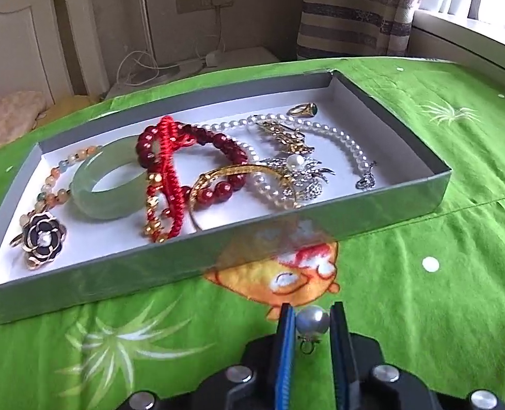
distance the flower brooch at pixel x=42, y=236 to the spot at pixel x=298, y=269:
6 in
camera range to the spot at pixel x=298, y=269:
6 in
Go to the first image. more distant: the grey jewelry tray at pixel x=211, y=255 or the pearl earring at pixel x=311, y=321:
The grey jewelry tray
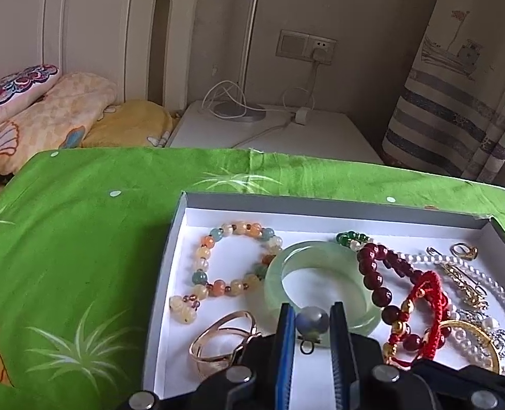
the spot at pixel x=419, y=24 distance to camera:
32 in
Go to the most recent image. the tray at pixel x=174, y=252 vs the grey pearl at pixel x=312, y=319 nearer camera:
The grey pearl
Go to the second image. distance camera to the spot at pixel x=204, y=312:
7 in
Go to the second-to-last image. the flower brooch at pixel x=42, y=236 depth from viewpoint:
6 in
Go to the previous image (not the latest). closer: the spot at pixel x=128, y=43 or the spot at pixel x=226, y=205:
The spot at pixel x=226, y=205
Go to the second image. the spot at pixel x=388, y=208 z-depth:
10 in
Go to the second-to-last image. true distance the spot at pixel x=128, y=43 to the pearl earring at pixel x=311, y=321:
41 in
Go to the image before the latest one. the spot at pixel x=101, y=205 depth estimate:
7 in
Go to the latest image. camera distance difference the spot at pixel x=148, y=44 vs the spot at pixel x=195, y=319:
26 in
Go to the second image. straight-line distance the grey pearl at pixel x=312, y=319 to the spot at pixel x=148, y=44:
38 in
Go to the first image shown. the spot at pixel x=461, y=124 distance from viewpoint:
10 in
